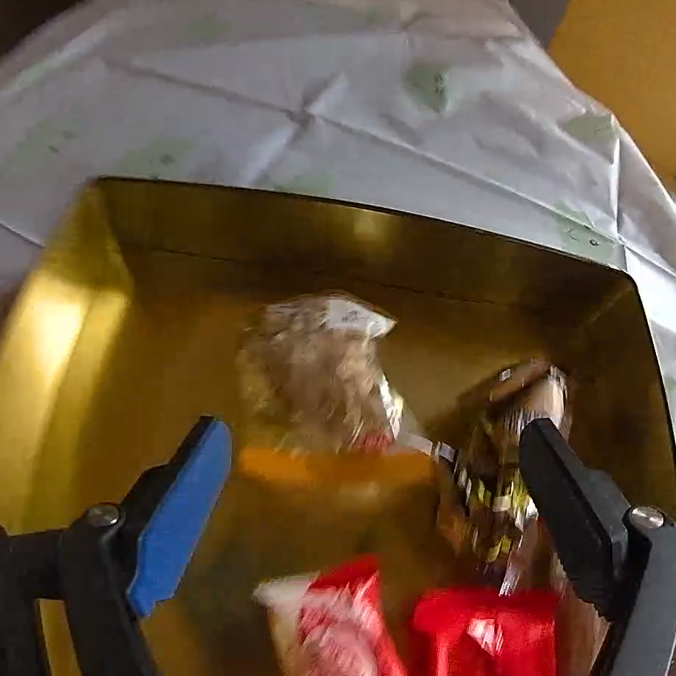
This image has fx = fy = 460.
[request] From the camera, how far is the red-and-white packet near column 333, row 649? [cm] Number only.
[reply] 12.5
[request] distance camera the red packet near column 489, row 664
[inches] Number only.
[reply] 5.1
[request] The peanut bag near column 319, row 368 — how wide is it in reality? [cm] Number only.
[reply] 5.3
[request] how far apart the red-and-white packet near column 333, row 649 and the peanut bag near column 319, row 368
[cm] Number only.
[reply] 10.6
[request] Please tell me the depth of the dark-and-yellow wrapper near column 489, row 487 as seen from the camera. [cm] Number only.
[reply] 15.5
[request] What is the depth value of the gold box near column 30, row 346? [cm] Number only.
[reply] 14.9
